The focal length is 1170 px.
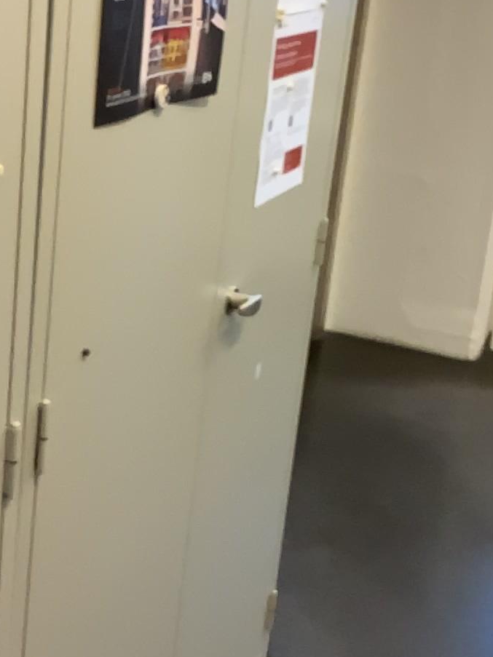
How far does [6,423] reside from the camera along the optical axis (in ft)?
4.16

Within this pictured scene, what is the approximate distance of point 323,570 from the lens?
9.47 feet

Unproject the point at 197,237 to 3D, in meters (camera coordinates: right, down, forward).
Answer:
(-0.07, -0.13, 1.67)

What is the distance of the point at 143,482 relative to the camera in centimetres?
169

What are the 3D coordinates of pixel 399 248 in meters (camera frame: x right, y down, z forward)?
(0.55, -0.29, 4.22)

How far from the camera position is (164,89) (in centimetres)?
143

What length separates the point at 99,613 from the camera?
5.42 ft

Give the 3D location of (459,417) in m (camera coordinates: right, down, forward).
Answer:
(0.69, 0.29, 3.83)

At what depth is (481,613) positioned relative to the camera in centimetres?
279

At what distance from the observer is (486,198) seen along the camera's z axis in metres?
4.05

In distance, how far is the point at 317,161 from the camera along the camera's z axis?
2.03 m

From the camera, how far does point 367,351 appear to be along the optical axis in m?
4.26
